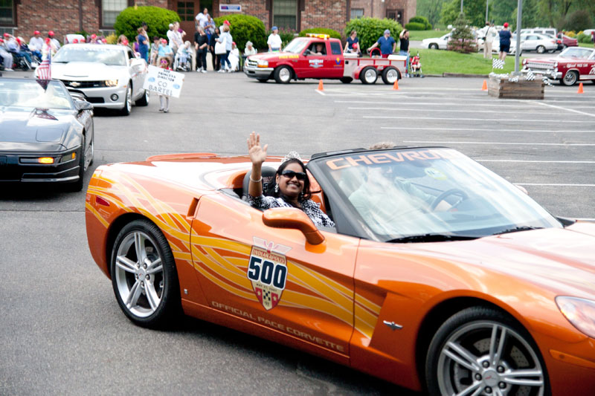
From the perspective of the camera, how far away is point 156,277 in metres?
4.68

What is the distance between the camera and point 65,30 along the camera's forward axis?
39.6 metres

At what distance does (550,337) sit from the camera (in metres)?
2.83

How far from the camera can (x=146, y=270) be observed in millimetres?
4645

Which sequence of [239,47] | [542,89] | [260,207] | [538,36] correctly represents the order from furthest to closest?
[538,36] > [239,47] > [542,89] > [260,207]

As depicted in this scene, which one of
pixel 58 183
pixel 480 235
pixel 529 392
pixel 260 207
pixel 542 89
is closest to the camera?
pixel 529 392

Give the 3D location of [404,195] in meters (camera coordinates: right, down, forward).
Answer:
(0.60, -0.02, 4.04)

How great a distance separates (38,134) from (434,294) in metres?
6.80

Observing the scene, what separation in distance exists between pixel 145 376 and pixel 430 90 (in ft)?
76.5

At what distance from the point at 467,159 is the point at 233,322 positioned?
5.94 feet

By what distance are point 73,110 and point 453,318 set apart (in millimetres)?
8090

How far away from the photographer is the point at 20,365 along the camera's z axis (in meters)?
4.07

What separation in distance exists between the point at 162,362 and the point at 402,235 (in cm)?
158

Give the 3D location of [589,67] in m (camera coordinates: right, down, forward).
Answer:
(12.25, -5.46, 30.41)

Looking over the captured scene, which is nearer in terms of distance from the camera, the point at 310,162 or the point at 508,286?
the point at 508,286

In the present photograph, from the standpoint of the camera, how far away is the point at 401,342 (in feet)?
11.0

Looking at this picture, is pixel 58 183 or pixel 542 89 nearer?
pixel 58 183

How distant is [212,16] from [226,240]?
3844cm

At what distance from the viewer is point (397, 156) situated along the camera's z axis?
4.35 m

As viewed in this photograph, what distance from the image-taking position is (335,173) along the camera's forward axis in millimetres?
4074

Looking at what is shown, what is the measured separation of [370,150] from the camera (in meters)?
4.45

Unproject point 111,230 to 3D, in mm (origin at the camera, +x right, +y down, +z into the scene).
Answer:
(-1269, 223, 4934)

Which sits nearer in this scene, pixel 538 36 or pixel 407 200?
pixel 407 200
